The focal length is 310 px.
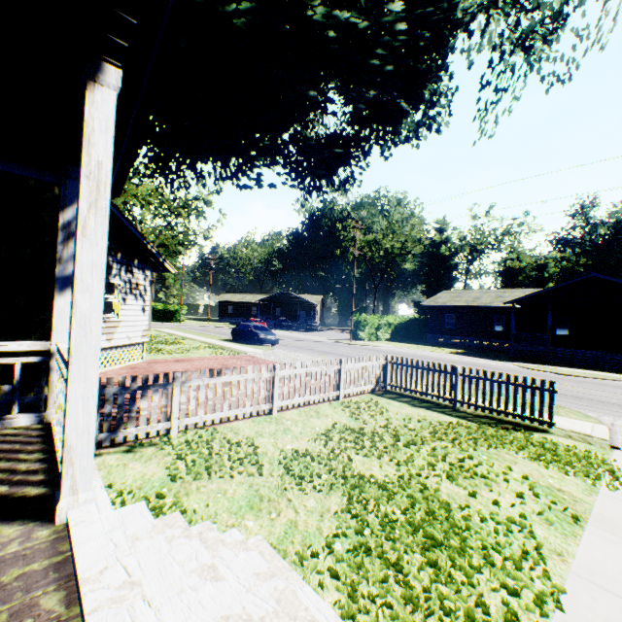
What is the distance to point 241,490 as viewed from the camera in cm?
456

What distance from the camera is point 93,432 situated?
8.00 ft

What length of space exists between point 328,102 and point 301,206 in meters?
67.6

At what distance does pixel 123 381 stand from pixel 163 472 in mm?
1901

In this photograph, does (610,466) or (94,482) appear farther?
(610,466)

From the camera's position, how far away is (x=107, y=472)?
4.84 metres

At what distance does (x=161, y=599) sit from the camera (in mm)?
1762

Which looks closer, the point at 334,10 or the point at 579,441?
the point at 334,10

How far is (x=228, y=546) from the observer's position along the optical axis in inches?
107

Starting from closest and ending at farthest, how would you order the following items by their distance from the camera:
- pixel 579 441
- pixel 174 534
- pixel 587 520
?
pixel 174 534
pixel 587 520
pixel 579 441

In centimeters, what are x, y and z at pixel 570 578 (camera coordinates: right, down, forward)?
(273, 282, 328)

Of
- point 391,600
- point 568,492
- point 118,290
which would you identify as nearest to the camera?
point 391,600

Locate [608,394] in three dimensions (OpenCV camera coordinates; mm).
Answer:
(12287, 3428, 12828)

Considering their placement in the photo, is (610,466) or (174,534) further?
(610,466)

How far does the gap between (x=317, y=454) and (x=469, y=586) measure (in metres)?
3.10

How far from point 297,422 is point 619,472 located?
20.7 feet

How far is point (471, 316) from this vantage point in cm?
3356

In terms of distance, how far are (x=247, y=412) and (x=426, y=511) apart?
4.57 m

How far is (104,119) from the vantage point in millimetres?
2426

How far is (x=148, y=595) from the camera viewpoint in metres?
1.78

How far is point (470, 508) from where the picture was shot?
174 inches

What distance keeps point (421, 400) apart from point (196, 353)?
13.0 m

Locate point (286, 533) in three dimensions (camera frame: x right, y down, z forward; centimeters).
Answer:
(-30, 266, 373)
